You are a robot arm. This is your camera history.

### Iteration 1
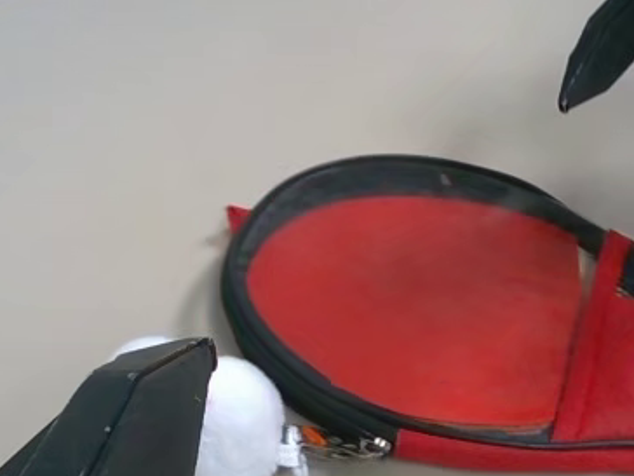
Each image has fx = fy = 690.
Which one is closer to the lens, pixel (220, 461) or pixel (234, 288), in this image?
pixel (220, 461)

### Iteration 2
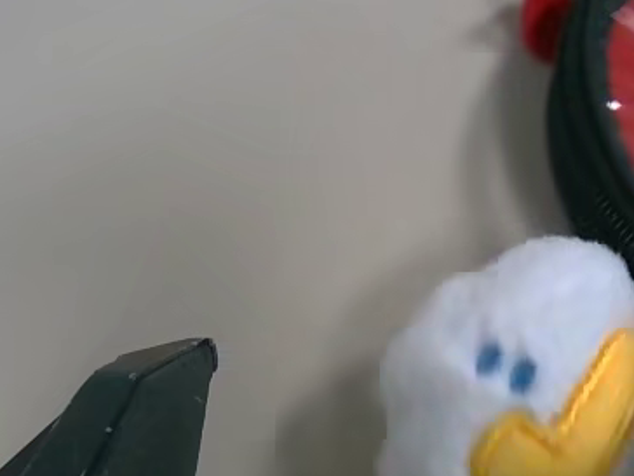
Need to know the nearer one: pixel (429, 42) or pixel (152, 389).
pixel (152, 389)
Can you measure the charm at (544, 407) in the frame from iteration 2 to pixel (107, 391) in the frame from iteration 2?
58 mm
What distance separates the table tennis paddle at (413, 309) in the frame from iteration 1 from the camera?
280 mm
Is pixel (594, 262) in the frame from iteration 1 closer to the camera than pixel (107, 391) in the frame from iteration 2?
no
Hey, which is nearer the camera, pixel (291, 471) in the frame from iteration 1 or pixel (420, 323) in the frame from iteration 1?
pixel (291, 471) in the frame from iteration 1
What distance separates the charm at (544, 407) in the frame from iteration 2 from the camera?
94 mm
